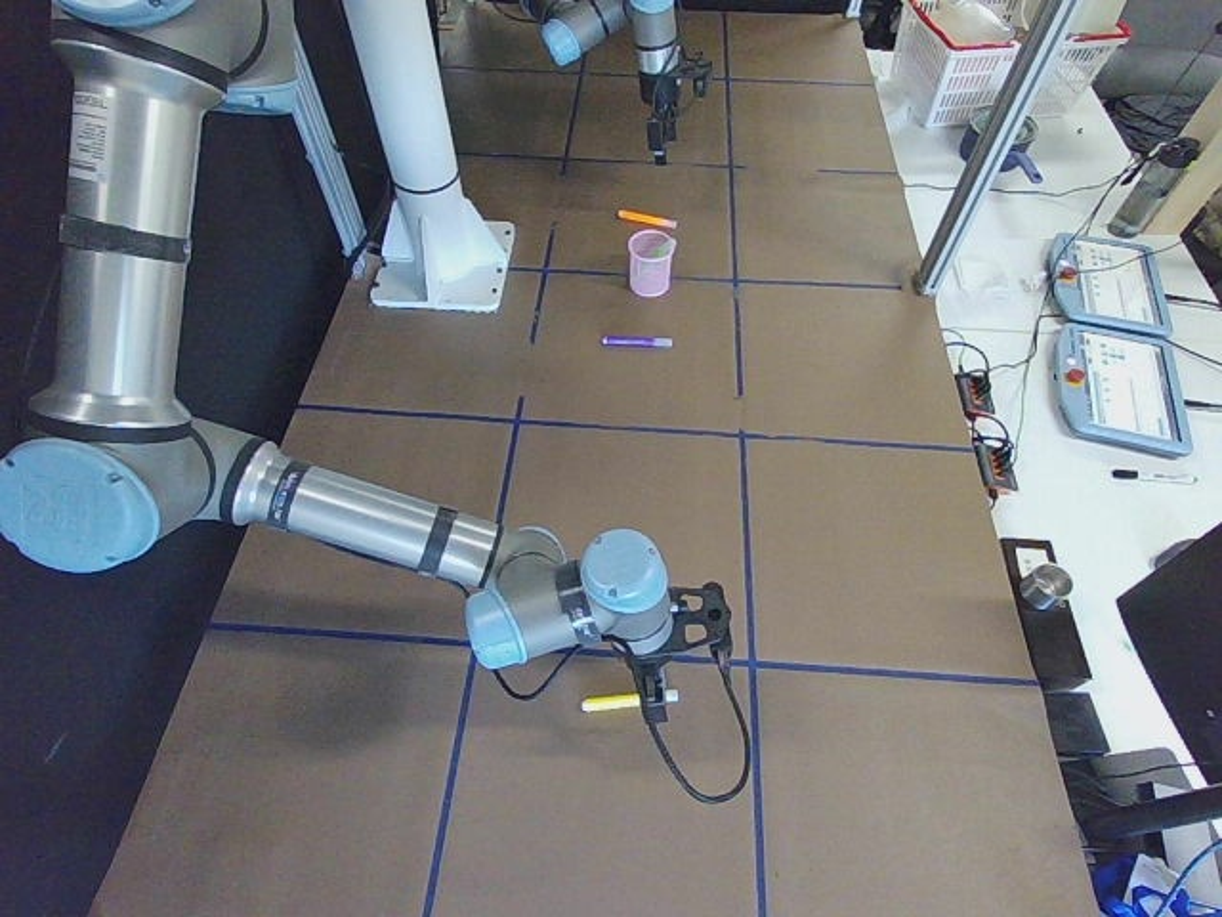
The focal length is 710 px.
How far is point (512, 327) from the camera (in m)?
1.386
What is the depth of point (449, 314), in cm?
140.2
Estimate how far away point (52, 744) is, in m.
0.871
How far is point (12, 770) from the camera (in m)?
0.817
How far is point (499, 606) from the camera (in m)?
0.656
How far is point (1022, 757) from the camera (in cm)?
93.3
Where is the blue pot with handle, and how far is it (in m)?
(1020, 155), 1.770 m
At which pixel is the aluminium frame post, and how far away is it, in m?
(1041, 31), 1.028 m
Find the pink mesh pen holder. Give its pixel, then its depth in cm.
(650, 260), 139.6 cm
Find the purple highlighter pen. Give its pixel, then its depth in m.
(610, 339), 1.365 m
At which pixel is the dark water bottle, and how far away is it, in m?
(1159, 169), 1.632 m
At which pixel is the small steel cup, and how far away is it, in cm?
(1045, 585), 108.0 cm
